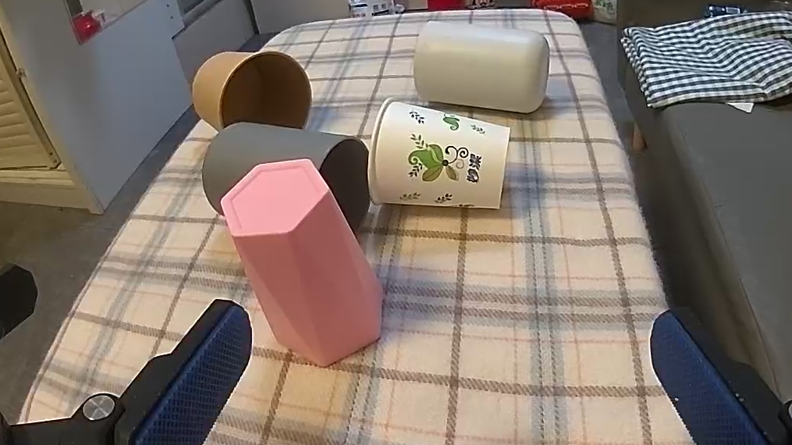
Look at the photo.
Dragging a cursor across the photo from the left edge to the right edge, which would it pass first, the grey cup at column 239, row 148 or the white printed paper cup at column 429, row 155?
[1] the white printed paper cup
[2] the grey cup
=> 2
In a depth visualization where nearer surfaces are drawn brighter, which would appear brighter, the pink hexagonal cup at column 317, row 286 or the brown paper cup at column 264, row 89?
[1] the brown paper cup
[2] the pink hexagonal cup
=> 2
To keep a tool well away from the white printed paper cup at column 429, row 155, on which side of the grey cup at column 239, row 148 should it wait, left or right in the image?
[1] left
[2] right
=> 1
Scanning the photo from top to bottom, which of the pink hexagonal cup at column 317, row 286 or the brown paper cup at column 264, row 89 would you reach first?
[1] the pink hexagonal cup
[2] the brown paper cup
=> 2
